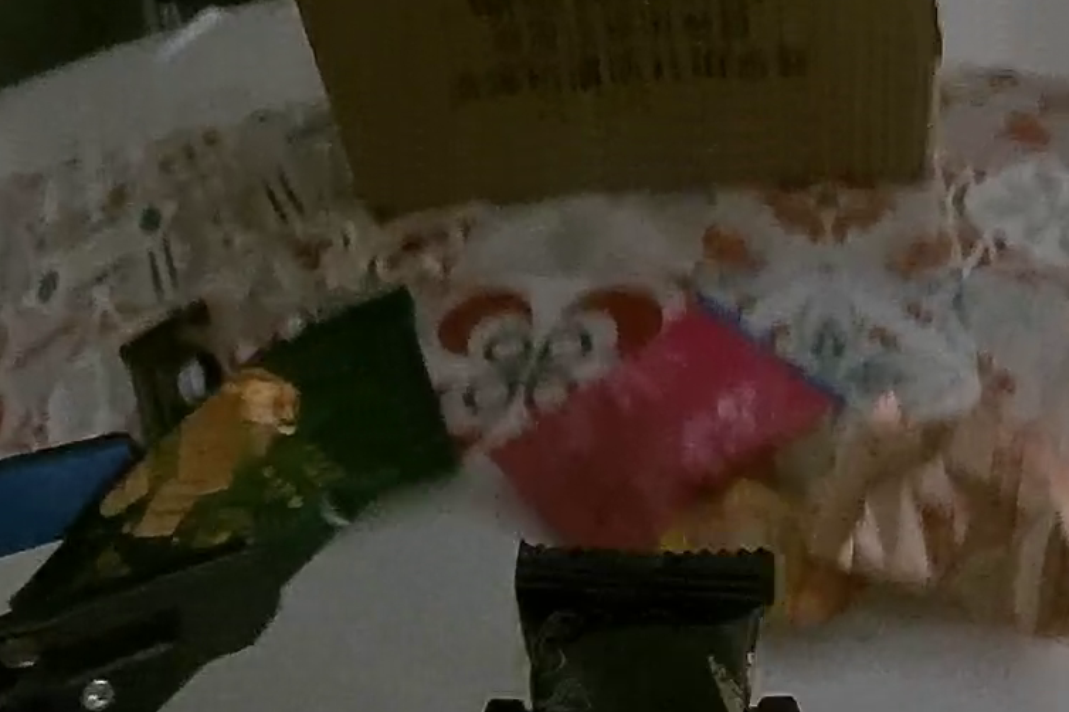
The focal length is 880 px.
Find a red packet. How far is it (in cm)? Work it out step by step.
Position in the image: (701, 403)
Edges: (544, 521), (768, 350)
Apparent span = √((768 - 544)² + (521 - 350)²) = 282 px
True span ≈ 7.3 cm
Distance = focal length × true span / apparent span = 880 × 7.3 / 282 = 22.8 cm
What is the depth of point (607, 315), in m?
0.278
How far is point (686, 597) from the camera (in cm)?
12.3
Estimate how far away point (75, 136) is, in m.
0.533
